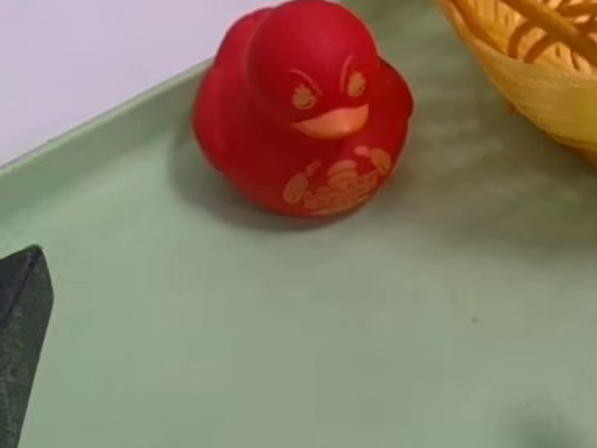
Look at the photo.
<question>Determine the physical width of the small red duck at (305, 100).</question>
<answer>4.4 cm</answer>
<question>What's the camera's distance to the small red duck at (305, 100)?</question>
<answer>17.2 cm</answer>
